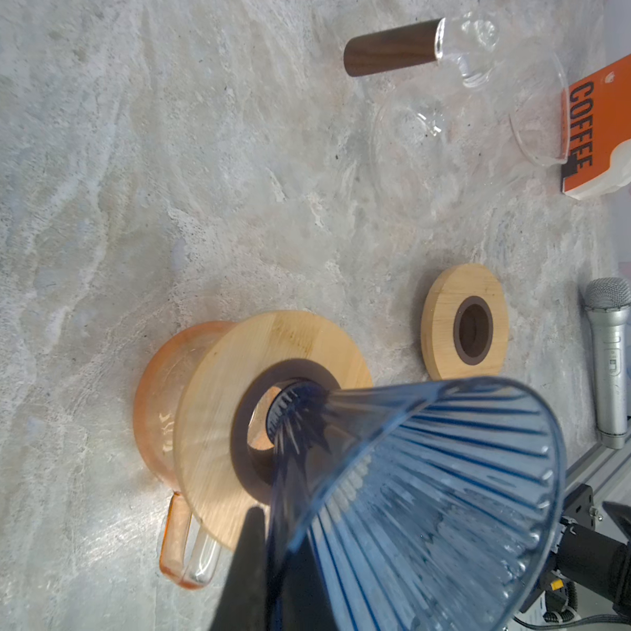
Is the microphone nearer to the camera than the brown handle near (403, 47), or the other way round?
The brown handle is nearer.
How long is the brown handle near (403, 47), measured along its longest visible side? Answer in millimeters.
63 mm.
